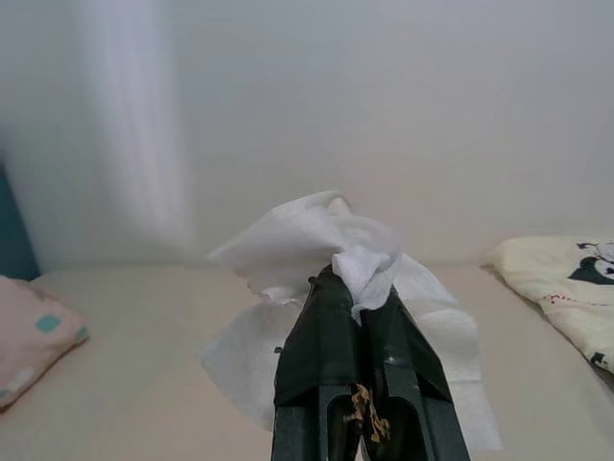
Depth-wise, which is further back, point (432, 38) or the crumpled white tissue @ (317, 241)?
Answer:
Point (432, 38), I'd say.
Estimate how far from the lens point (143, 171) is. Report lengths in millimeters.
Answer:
It's about 991mm away.
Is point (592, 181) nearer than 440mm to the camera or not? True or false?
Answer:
False.
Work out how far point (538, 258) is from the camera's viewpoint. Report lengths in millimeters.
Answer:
Looks like 878mm.
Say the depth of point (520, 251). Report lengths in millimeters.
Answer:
Depth: 906mm.
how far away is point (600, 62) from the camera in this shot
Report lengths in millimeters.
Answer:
The depth is 850mm.
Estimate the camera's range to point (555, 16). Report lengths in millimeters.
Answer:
Point (555, 16) sits about 828mm away.
